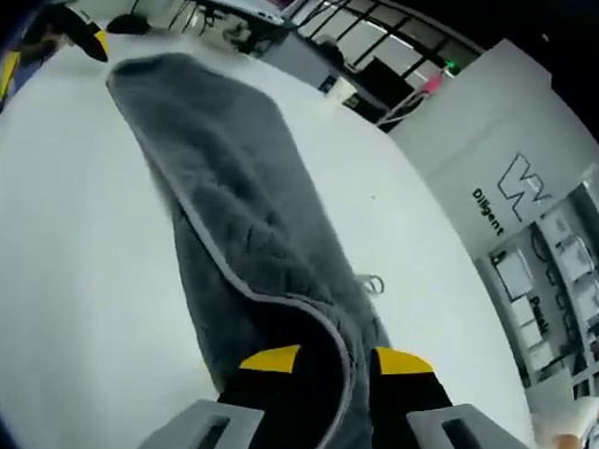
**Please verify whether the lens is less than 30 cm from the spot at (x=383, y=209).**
no

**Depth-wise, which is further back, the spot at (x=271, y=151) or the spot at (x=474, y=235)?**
spot at (x=474, y=235)

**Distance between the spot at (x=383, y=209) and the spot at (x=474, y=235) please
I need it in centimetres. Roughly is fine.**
227

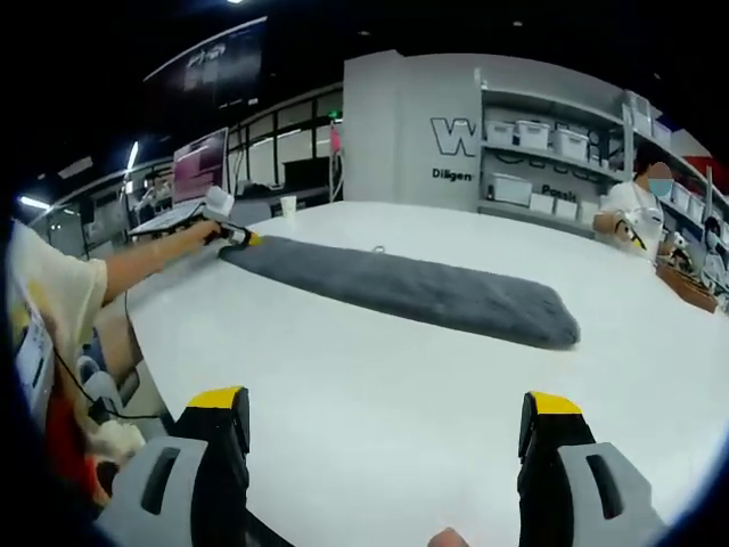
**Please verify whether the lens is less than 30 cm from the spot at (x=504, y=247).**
no

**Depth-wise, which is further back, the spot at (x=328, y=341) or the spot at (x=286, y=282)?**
spot at (x=286, y=282)

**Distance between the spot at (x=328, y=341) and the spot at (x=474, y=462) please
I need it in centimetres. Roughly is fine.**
19

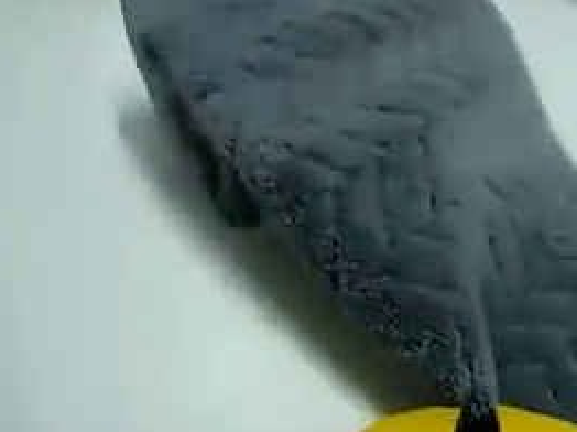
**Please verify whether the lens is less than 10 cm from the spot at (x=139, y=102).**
no

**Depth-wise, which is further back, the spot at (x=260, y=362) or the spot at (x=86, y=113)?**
spot at (x=86, y=113)

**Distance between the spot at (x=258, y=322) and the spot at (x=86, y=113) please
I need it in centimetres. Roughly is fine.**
13

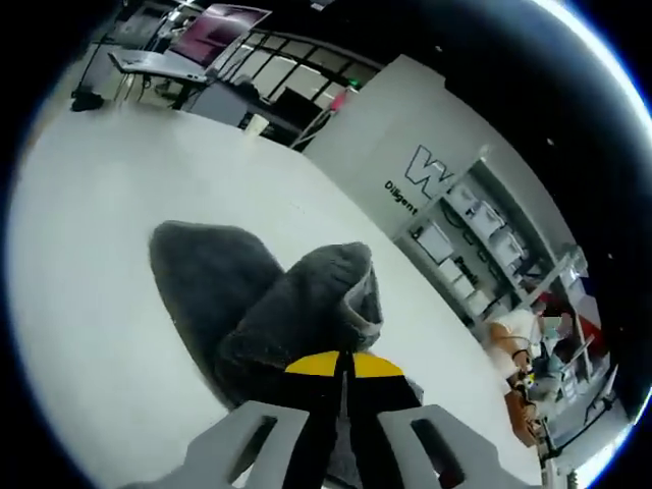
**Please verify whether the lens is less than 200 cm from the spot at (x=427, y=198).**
no

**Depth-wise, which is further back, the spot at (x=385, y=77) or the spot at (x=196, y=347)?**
spot at (x=385, y=77)

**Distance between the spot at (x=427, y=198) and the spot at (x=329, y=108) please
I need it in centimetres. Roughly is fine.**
166

